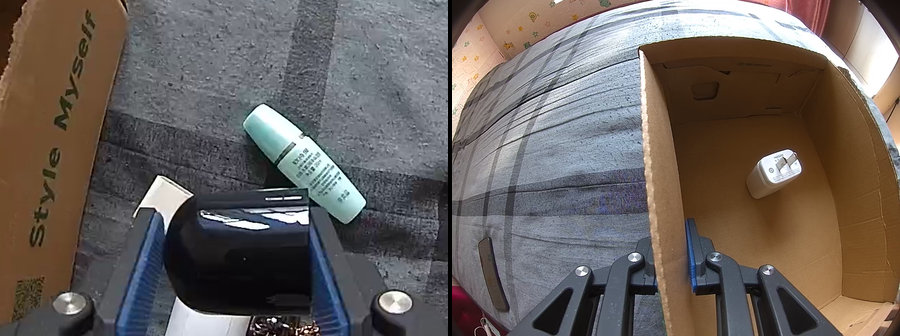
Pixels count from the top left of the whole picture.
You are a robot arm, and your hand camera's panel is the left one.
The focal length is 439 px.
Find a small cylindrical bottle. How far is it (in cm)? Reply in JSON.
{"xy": [302, 161], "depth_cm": 24.8}
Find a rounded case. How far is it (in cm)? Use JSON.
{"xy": [242, 258], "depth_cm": 10.6}
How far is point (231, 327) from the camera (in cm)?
23.1
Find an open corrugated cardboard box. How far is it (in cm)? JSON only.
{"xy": [71, 69], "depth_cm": 21.6}
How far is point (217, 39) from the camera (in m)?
0.293
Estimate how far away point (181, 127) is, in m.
0.277
